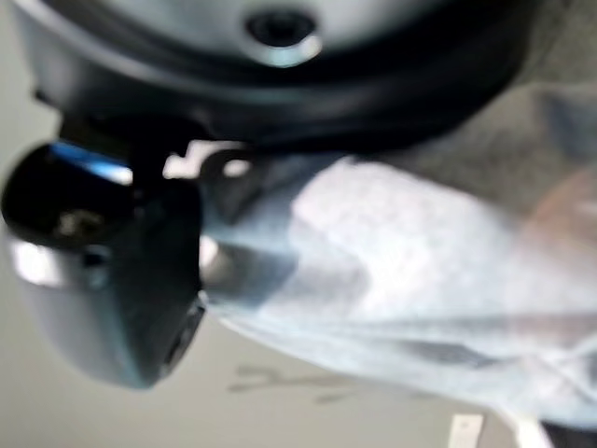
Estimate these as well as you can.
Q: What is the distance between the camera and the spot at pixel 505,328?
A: 7.2 cm
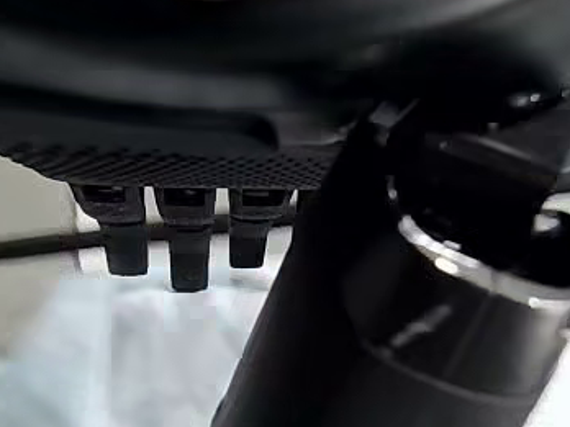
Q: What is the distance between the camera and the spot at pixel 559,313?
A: 5.8 cm
